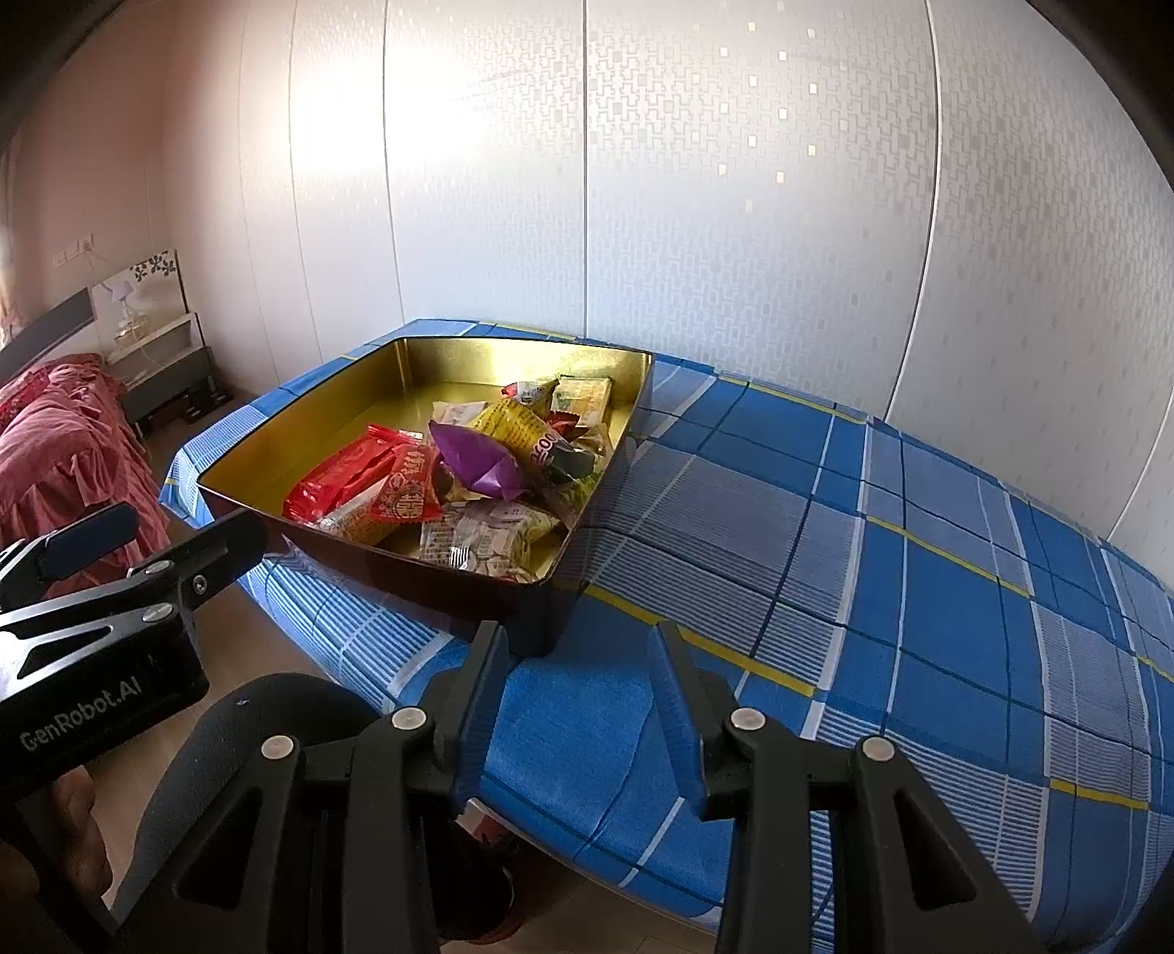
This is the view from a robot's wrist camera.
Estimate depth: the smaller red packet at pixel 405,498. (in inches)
8.5 in

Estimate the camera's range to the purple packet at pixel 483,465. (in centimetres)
23.3 cm

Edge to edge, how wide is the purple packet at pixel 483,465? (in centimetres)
2.8 cm

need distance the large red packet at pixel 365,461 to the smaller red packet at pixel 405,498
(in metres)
0.104 m

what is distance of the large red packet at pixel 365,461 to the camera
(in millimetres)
292 mm

